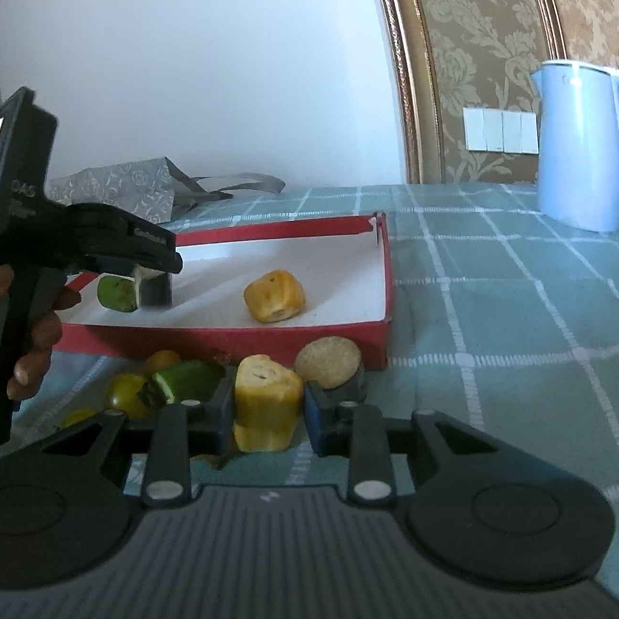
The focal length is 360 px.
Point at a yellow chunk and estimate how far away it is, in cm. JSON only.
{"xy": [274, 295], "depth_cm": 27.0}
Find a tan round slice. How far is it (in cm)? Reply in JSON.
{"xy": [329, 361], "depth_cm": 18.2}
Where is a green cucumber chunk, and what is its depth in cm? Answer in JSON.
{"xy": [115, 293], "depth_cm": 31.6}
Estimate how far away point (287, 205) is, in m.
0.574
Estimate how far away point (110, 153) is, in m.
0.889
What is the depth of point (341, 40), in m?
0.622
